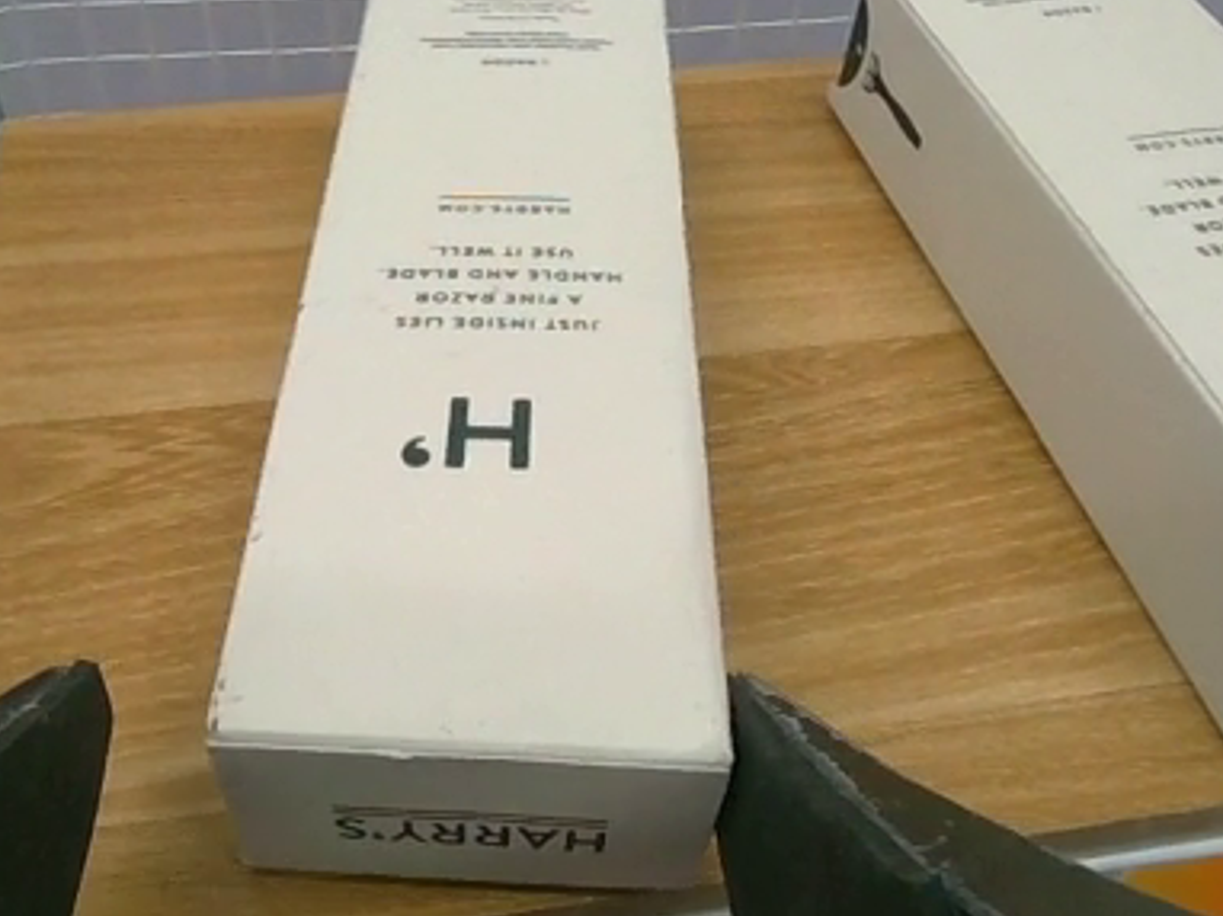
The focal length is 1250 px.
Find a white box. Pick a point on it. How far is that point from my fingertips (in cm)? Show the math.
Where the fingertips would meet: at (403, 703), depth ≈ 14.8 cm
White box: at (475, 693), depth ≈ 13.0 cm
Ahead = object depth - fingertip depth = 13.0 - 14.8 = -1.8 cm
Right of the fingertips ≈ 0.9 cm
Down from the fingertips ≈ -0.4 cm
Total distance = sqrt(ahead^2 + right^2 + down^2) = sqrt((-1.8)^2 + 0.9^2 + (-0.4)^2) = 2.1 cm
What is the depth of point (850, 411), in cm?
21.0
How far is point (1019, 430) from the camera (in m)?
0.207
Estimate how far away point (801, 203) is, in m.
0.248
